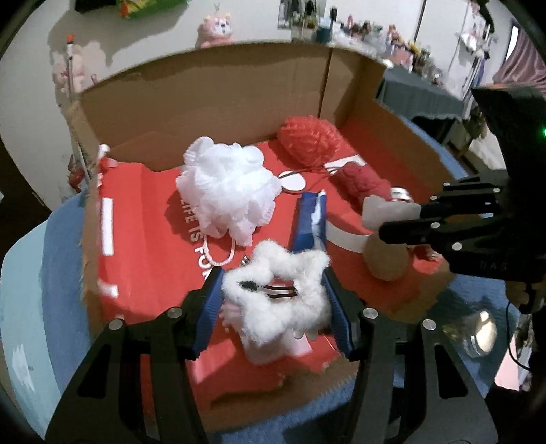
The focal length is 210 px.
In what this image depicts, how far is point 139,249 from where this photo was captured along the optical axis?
15.6 centimetres

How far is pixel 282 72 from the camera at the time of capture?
0.640ft

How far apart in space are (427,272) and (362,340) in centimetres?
17.9

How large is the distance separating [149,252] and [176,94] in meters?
0.15

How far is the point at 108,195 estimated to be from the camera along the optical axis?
0.16 m

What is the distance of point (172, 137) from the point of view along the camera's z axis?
0.664 ft

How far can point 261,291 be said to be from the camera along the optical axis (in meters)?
0.11

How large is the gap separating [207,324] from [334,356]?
10.3cm

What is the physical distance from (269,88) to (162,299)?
0.24 metres

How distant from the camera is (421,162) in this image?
209mm

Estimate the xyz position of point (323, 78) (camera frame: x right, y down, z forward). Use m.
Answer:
(0.067, -0.178, 0.219)

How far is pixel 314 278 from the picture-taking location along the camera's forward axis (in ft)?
0.34

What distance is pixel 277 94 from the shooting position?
0.716 feet

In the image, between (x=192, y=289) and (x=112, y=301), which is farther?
(x=192, y=289)

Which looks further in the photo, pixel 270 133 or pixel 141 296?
pixel 270 133

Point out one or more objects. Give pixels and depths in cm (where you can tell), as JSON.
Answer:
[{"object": "white fluffy star", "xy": [276, 301], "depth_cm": 10.3}, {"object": "glass jar", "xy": [478, 333]}, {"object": "cardboard box", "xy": [218, 102], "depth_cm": 19.6}, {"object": "pink plush toy", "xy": [214, 30]}]

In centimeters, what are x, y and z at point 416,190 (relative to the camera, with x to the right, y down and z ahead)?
(18.9, -3.5, 22.4)

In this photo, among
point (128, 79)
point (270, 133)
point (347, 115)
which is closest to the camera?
point (128, 79)
